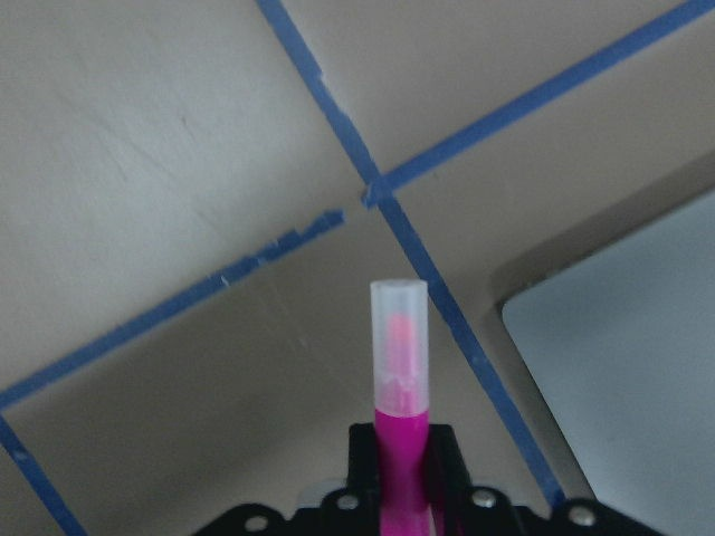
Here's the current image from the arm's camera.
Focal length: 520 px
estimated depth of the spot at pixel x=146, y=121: 9.8 in.
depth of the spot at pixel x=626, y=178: 9.9 in.
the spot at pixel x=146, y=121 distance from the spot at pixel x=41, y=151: 2.1 in.
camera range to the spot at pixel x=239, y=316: 10.4 in.
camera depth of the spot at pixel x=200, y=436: 10.8 in.
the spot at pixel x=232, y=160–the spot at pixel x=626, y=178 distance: 7.5 in.
